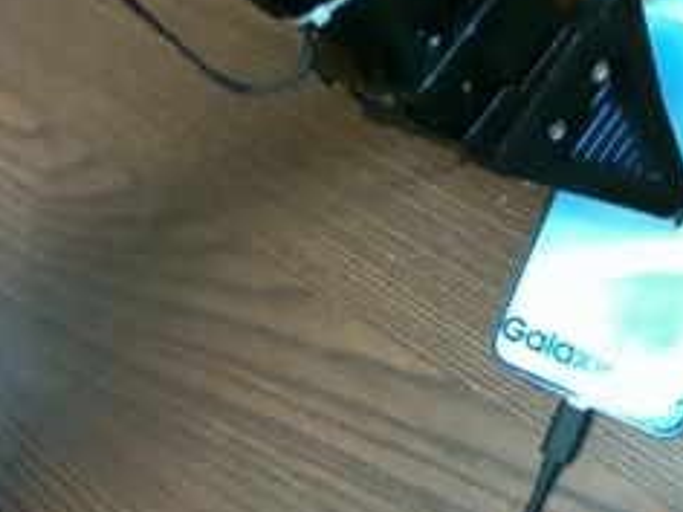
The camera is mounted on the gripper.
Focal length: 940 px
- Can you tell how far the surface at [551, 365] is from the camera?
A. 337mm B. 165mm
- A.
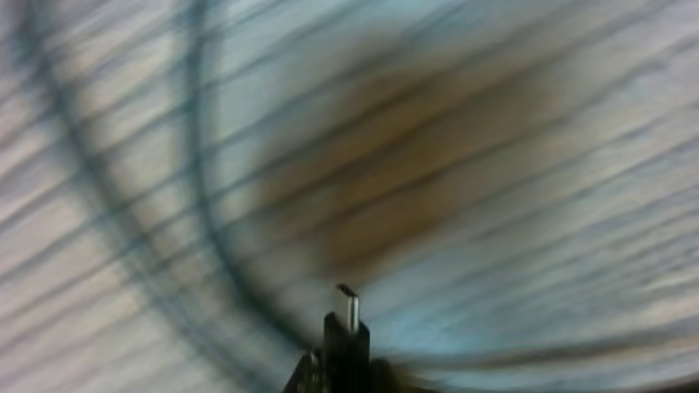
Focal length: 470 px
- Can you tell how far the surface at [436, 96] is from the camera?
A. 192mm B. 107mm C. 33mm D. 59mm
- B.
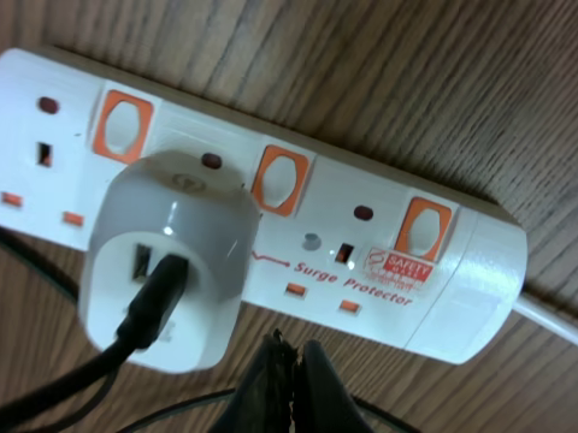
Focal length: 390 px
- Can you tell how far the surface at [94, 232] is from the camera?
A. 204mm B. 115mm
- B.
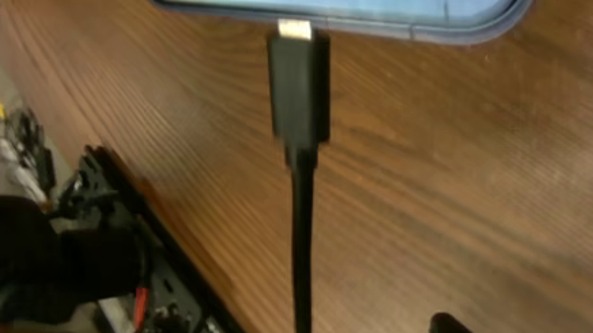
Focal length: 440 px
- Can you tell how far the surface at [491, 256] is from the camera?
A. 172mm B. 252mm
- B.
